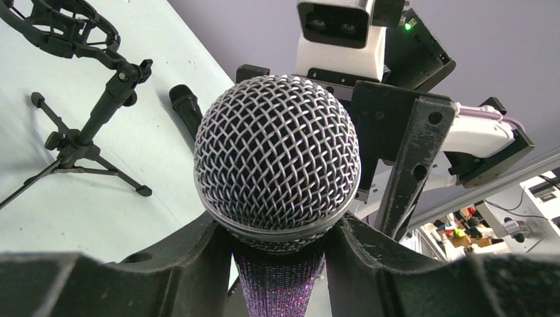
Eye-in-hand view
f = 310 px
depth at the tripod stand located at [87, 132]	0.337 m
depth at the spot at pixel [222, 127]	0.076 m
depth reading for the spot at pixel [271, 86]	0.079 m
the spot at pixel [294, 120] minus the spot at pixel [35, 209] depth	-0.271 m
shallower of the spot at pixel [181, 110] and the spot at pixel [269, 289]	the spot at pixel [269, 289]
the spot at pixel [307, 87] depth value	0.082 m
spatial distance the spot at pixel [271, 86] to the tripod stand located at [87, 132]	0.332 m
